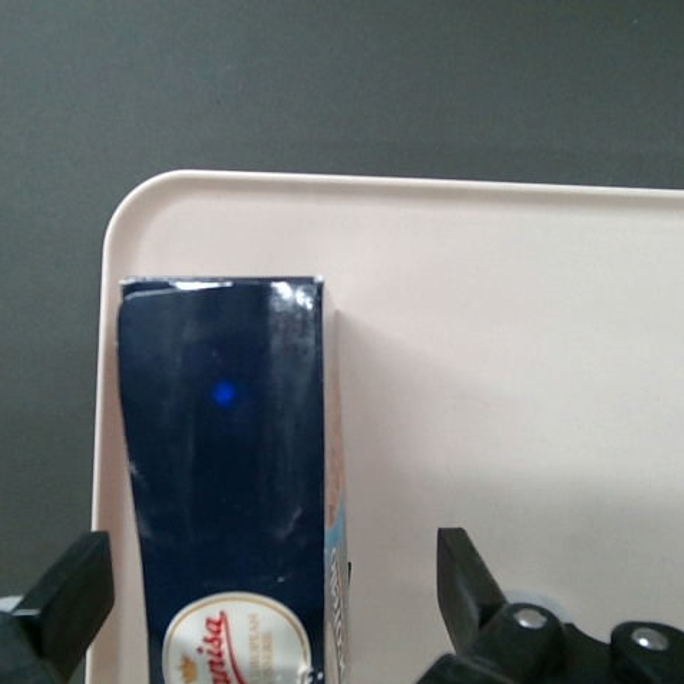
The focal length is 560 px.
Q1. How far above or below the gripper's pointing line does the tray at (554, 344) sit in the in-hand camera in cm?
A1. 4.4 cm up

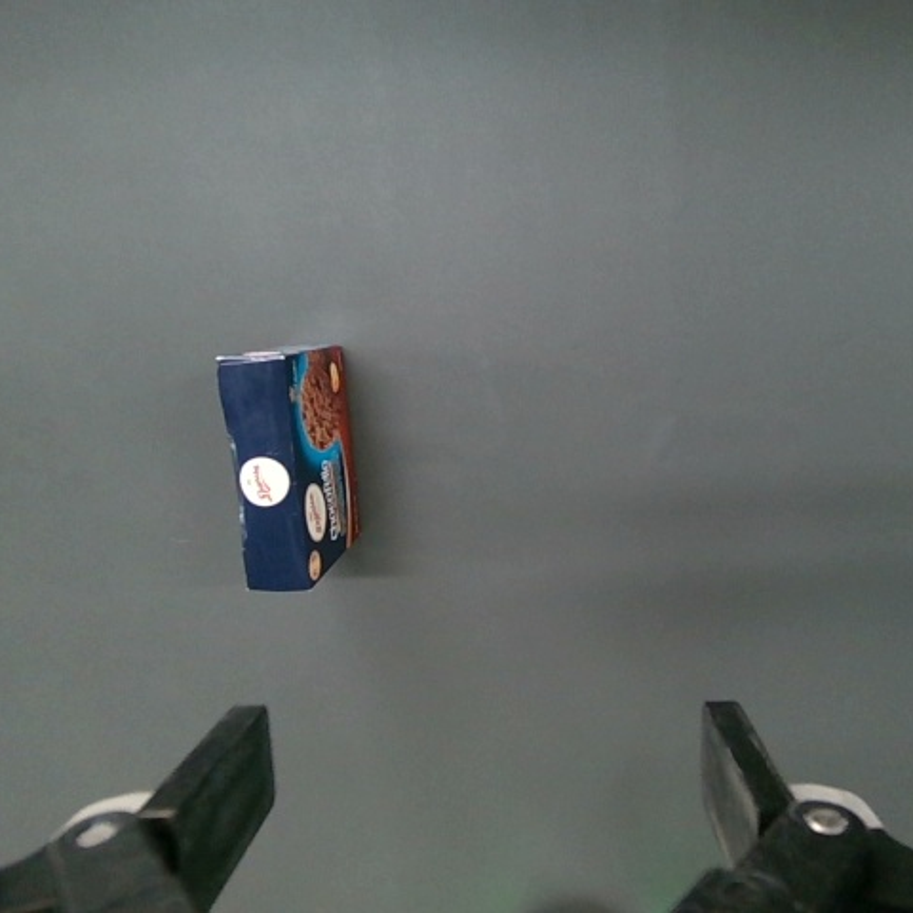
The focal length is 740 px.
Q2. How far above or below the gripper's pointing line does the box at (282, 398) sit in the in-hand camera in cm?
A2. 4.5 cm up

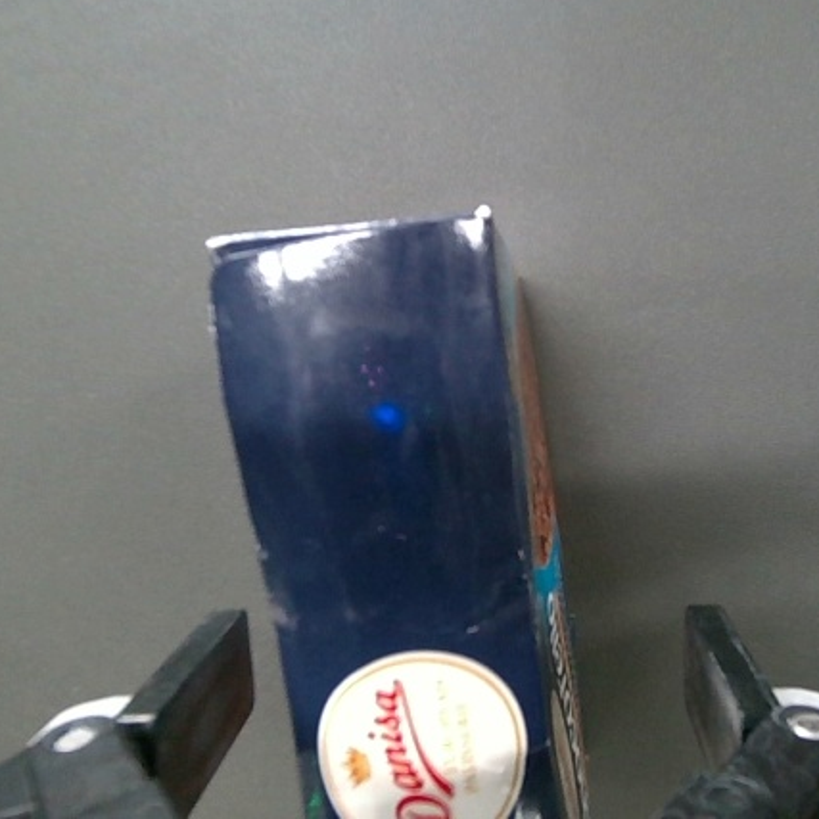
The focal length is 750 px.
Q3. How far above or below the gripper's pointing line does the box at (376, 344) sit in the in-hand camera in cm?
A3. 6.4 cm up

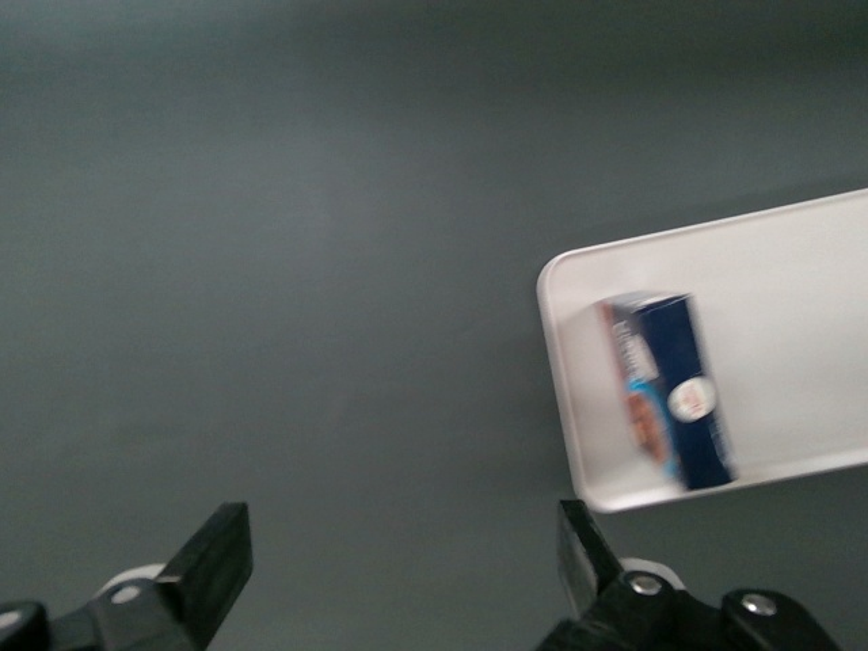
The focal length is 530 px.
Q4. How far above or below the gripper's pointing line does the tray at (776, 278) sit in the in-hand camera in cm?
A4. 4.9 cm up

